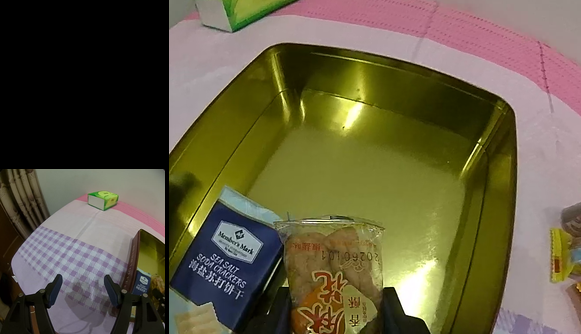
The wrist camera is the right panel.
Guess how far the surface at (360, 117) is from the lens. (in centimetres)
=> 20.4 cm
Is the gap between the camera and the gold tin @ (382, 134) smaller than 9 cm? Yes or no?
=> no
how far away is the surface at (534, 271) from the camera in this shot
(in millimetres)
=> 149 mm
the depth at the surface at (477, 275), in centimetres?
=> 12.8 cm
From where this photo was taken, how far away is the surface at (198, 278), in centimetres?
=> 11.3 cm
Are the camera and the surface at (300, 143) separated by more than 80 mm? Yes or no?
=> yes
